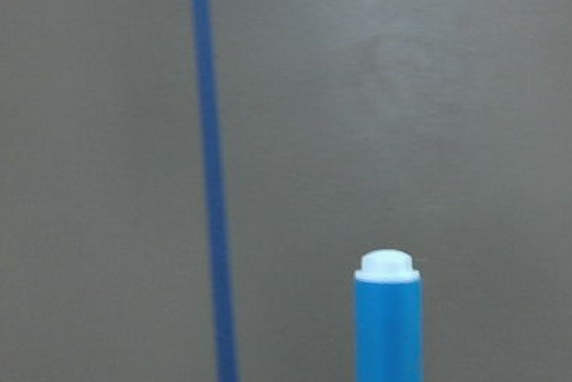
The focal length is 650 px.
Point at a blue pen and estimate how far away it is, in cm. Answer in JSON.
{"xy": [387, 285], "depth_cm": 15.8}
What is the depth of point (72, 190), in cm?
37.0
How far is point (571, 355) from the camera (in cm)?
31.6
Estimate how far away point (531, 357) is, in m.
0.318
